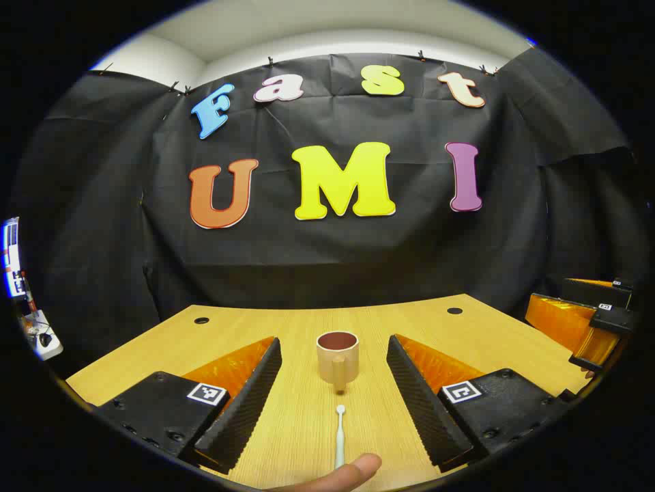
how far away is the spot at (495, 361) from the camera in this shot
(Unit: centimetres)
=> 26.9
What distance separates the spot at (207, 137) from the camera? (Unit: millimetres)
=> 719
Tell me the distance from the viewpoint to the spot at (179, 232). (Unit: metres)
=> 0.692
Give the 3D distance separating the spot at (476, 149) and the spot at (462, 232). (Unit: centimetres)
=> 39.3
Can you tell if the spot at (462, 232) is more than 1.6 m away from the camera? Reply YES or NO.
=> NO.
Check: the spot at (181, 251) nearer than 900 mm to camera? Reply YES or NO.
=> YES.
